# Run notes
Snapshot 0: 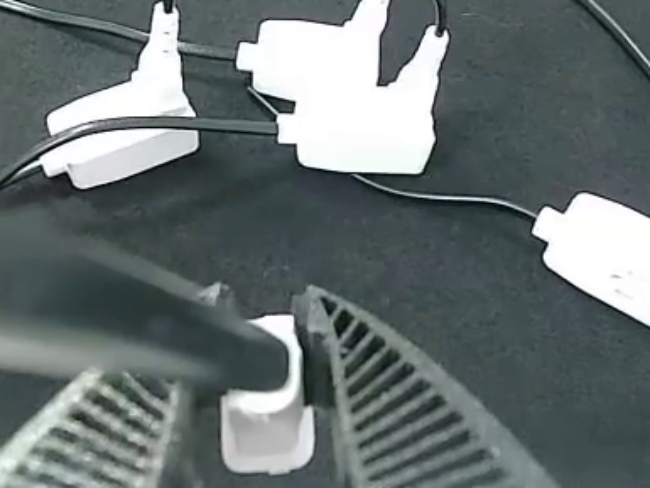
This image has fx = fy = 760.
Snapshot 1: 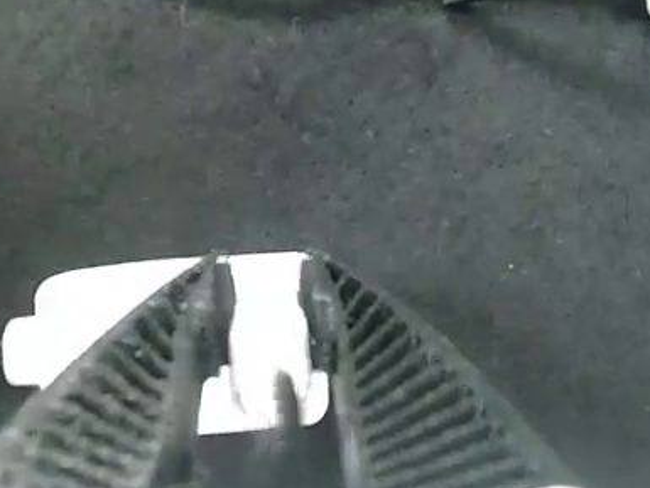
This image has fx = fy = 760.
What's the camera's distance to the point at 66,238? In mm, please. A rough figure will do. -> about 151 mm
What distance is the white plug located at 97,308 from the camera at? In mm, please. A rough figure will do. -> about 132 mm
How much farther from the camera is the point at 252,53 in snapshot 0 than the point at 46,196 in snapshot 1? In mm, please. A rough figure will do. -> 142 mm
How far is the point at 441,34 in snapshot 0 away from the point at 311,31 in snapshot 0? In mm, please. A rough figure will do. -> about 58 mm
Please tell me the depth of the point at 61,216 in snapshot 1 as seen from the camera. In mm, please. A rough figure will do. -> about 151 mm
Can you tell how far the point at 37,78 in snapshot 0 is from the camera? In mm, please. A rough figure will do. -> about 300 mm
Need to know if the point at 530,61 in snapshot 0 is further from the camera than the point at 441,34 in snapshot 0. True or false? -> true
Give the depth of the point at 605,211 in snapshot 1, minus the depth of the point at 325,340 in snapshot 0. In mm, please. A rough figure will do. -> 38 mm
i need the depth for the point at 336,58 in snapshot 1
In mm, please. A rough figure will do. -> about 155 mm
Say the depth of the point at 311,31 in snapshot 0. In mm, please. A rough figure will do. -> about 289 mm
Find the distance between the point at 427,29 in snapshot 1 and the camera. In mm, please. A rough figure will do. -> about 156 mm
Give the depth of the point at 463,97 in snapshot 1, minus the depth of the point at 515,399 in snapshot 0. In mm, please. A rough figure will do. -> -89 mm
